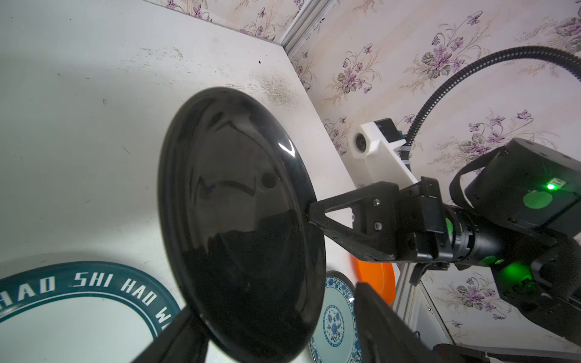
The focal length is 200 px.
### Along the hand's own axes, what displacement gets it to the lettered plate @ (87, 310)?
0.167 metres left, 0.081 metres down, 0.043 metres forward.

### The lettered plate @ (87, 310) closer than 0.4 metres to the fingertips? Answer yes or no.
Yes.

